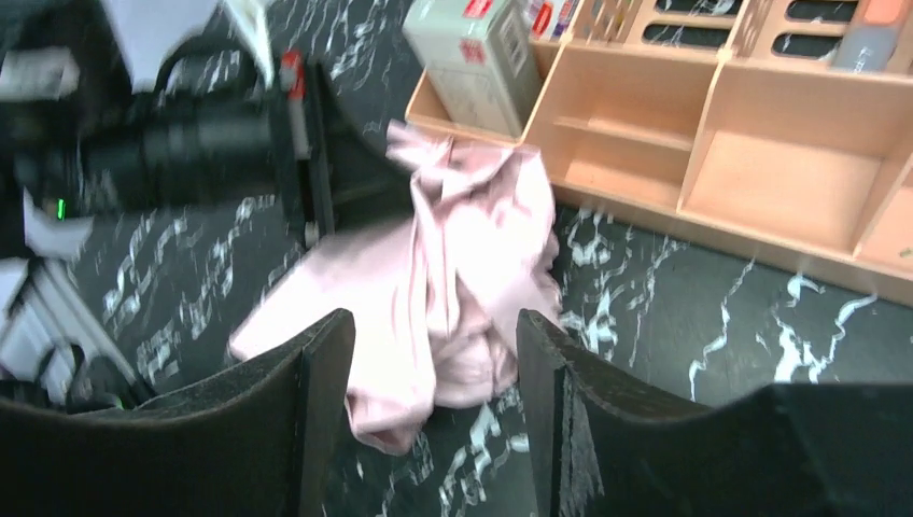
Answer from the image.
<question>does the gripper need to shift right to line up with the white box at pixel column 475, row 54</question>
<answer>yes</answer>
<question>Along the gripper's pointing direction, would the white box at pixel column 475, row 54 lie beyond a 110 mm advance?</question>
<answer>yes</answer>
